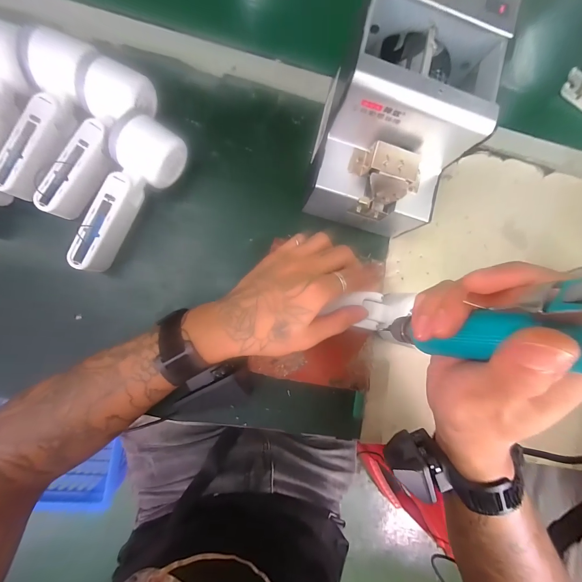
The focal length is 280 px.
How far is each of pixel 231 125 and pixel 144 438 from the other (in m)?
0.42

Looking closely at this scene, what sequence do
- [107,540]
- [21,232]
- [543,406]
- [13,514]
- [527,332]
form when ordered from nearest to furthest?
[527,332], [543,406], [13,514], [21,232], [107,540]

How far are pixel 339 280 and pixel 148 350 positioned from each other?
17.4 centimetres

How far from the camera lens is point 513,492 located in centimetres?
19.6

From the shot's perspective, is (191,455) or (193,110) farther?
(191,455)

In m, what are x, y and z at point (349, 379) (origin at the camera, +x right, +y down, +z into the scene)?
(0.063, 0.096, 0.301)

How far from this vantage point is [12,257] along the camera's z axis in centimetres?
30.6

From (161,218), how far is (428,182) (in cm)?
29.1

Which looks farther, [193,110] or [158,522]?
[158,522]

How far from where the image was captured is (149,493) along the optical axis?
408 mm

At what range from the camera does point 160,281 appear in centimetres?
32.0

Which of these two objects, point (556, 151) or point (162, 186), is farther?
point (556, 151)

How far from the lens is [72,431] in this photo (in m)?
0.23

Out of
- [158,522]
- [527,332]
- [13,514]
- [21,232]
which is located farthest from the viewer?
[158,522]

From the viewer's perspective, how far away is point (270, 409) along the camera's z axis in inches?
12.98

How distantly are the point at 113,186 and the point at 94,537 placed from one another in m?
0.67

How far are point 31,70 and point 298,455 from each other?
1.875ft

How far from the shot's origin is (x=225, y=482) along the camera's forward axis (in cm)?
39.9

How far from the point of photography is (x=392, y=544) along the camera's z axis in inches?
40.84

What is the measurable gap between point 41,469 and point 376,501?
1.19 meters

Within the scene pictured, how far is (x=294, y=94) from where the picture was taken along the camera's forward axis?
1.136 ft

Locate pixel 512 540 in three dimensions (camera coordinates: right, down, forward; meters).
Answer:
(0.171, 0.193, 0.216)

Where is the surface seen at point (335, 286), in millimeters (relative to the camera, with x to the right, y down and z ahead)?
(38, -4, 241)
